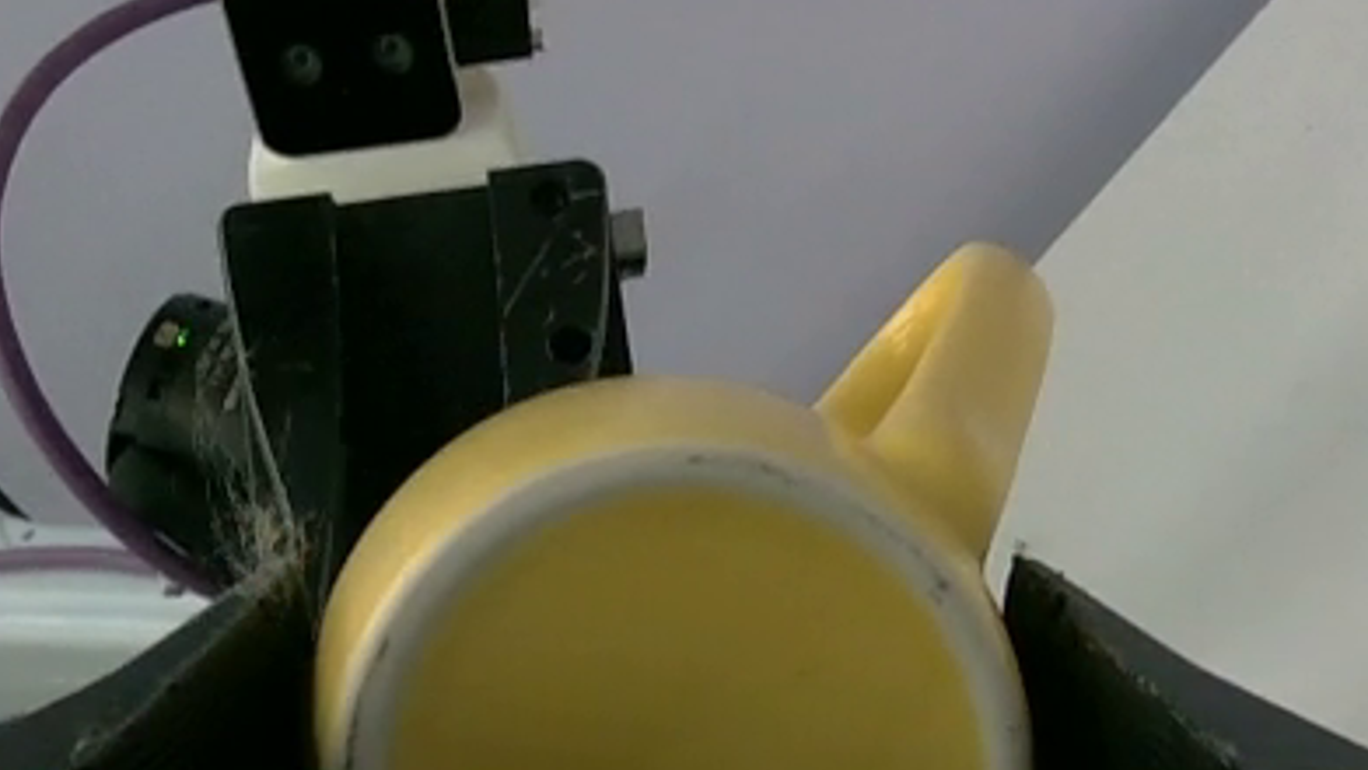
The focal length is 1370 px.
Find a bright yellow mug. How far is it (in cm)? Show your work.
Location: (670, 701)
Opposite edges: (317, 674), (1023, 710)
Span in the image = √((1023 - 317)² + (710 - 674)²) = 707 px
Real span ≈ 6.1 cm
Distance from the camera = focal length · real span / span in the image = 1370 · 6.1 / 707 = 11.8 cm
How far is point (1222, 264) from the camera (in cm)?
66.2
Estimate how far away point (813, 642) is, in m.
0.12
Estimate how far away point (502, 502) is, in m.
0.12
